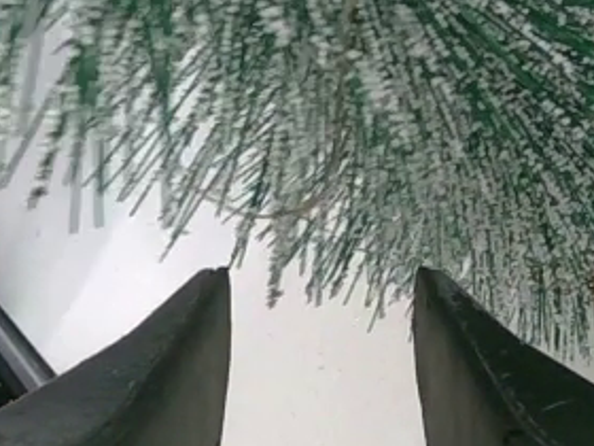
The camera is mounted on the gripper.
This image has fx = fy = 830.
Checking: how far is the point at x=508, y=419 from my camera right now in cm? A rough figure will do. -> About 8 cm
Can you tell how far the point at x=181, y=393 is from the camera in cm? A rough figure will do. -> About 10 cm
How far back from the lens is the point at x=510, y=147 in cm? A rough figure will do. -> About 16 cm
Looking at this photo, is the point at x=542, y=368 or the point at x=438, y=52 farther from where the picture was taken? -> The point at x=438, y=52
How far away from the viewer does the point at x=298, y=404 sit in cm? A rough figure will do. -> About 35 cm
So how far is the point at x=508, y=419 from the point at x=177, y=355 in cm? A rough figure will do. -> About 4 cm
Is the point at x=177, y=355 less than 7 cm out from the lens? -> No
